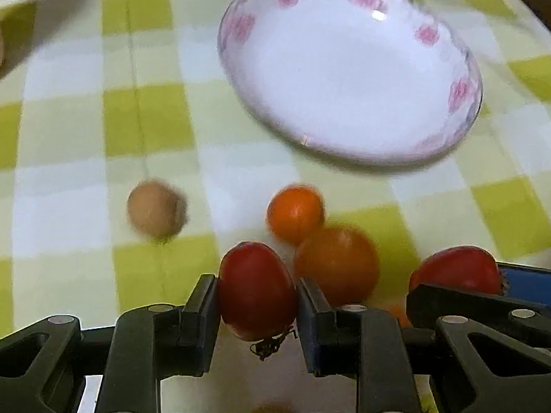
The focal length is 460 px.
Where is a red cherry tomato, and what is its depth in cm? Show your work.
Position in the image: (256, 289)
Opposite edges: (257, 242), (257, 341)
Apparent span = 341 - 242 = 99 px
Actual span ≈ 3.2 cm
Depth = focal length × actual span / apparent span = 460 × 3.2 / 99 = 14.9 cm
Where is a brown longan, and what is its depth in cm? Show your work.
Position in the image: (155, 201)
Opposite edges: (143, 237), (169, 185)
Apparent span = √((169 - 143)² + (237 - 185)²) = 58 px
Actual span ≈ 2.9 cm
Depth = focal length × actual span / apparent span = 460 × 2.9 / 58 = 23.0 cm
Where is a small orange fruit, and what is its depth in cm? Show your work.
Position in the image: (294, 204)
Opposite edges: (272, 233), (318, 192)
Apparent span = √((318 - 272)² + (233 - 192)²) = 62 px
Actual span ≈ 3.1 cm
Depth = focal length × actual span / apparent span = 460 × 3.1 / 62 = 23.0 cm
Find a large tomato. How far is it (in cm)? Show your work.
Position in the image: (336, 263)
Opposite edges: (307, 237), (374, 289)
Apparent span = √((374 - 307)² + (289 - 237)²) = 85 px
Actual span ≈ 4.1 cm
Depth = focal length × actual span / apparent span = 460 × 4.1 / 85 = 22.2 cm
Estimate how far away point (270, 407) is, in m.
0.198
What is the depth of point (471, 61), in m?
0.299
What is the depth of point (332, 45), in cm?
32.9
